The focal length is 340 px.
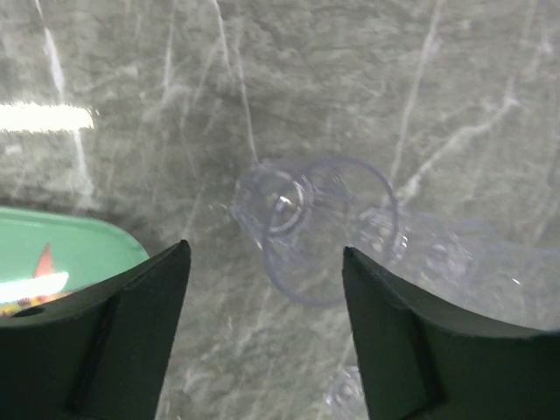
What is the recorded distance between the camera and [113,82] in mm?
203

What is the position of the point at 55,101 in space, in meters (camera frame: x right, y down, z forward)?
(-0.128, -0.064, 0.194)

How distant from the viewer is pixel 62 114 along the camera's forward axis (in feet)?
0.65

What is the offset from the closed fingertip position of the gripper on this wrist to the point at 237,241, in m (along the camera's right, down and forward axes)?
(-0.025, 0.005, 0.110)

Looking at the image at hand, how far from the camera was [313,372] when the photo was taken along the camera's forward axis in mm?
321

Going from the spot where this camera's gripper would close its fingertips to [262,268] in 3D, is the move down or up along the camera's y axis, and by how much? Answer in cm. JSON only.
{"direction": "down", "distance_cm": 2.7}

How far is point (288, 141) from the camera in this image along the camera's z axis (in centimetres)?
25.6

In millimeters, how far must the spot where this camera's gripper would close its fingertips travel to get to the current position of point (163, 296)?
48

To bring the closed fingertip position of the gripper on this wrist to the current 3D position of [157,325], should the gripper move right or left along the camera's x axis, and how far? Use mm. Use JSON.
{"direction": "left", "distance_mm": 34}

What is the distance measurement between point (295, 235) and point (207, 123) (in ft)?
0.36

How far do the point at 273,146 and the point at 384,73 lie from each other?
112 mm

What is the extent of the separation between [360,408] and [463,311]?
337mm

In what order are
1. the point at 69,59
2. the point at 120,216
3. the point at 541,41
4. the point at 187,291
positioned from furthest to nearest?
the point at 541,41 > the point at 187,291 > the point at 120,216 > the point at 69,59

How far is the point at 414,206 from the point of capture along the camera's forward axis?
32.1 centimetres

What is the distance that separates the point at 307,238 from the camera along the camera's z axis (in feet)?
0.93

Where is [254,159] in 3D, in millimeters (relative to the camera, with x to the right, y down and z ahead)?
(-18, -38, 249)

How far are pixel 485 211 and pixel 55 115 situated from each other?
0.39 m

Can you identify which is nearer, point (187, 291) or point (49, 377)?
point (49, 377)

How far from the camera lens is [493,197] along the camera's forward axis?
36.4 centimetres

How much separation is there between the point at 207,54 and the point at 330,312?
23.3cm

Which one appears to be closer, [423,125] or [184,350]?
[184,350]

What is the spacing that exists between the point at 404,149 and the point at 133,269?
0.846 ft

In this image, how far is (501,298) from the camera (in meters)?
0.41

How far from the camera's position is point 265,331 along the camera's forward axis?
0.946 feet

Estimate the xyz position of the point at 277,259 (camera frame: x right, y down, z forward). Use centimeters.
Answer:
(-0.1, 3.8, 27.7)

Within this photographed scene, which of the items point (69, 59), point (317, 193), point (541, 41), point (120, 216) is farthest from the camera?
point (541, 41)

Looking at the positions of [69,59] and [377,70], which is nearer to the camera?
[69,59]
